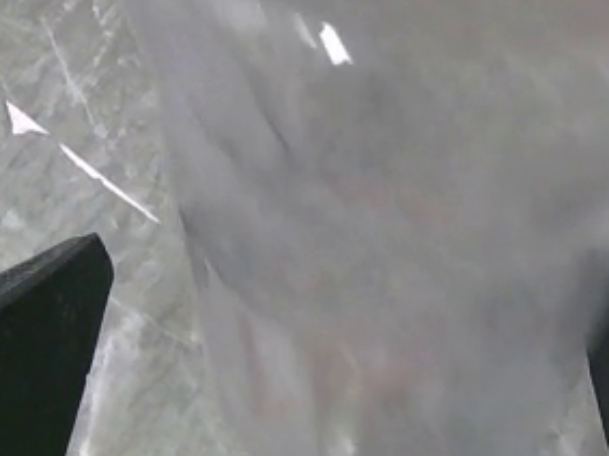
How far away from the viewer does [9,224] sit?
37.5cm

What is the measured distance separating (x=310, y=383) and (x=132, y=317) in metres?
0.080

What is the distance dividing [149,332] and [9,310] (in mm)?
235

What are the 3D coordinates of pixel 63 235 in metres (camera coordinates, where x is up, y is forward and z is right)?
(-0.003, 0.369, -0.102)

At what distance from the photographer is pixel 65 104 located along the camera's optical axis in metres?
0.394

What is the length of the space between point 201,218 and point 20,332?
0.243m

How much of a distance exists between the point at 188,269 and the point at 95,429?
0.071 meters

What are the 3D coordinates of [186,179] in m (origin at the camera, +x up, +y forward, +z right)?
(0.021, 0.370, -0.051)

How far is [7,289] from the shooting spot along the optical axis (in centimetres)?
12.1

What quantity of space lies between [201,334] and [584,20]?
0.217 metres

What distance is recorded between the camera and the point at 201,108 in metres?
0.376

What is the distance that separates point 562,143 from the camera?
349 mm

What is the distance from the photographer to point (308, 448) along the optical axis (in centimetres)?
32.2

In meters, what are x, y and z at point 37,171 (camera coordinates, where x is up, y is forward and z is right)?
(0.026, 0.383, -0.118)

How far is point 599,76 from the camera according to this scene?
1.180ft

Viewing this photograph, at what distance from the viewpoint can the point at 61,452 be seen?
0.445 ft

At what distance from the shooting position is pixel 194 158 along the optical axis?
371mm

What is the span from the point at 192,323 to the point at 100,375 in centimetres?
4.1
